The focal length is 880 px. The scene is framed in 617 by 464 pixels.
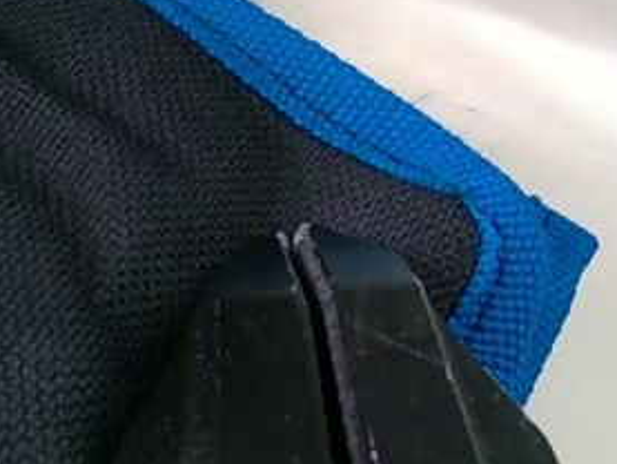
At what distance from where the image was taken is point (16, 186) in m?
0.091

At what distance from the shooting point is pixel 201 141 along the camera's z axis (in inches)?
4.01

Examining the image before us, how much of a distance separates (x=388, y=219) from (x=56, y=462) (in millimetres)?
47

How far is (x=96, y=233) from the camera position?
9.0 cm

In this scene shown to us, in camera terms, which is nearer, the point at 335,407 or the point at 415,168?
the point at 335,407

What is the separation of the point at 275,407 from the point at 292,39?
2.44 inches

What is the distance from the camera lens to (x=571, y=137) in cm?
16.1

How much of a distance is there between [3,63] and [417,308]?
58 millimetres

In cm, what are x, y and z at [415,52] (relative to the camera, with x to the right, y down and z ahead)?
(1.9, -3.3, 16.1)

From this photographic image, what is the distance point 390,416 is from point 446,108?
0.097 meters

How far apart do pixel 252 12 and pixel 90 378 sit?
5.7 centimetres

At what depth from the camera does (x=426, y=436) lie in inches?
2.51

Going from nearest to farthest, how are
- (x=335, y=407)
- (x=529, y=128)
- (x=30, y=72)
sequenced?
(x=335, y=407) < (x=30, y=72) < (x=529, y=128)

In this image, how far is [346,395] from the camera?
6.7 centimetres

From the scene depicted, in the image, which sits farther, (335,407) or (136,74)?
(136,74)

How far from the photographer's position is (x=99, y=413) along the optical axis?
0.078 meters

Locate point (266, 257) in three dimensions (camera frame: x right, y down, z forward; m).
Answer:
(-0.004, 0.003, 0.089)

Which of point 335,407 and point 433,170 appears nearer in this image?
point 335,407

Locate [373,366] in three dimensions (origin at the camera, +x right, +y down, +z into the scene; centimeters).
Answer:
(0.5, 1.0, 6.8)

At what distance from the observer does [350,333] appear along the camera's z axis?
2.82 inches

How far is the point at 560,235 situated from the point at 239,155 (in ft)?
0.135

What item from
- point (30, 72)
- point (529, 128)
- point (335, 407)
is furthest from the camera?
point (529, 128)

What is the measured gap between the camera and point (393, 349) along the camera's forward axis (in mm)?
70
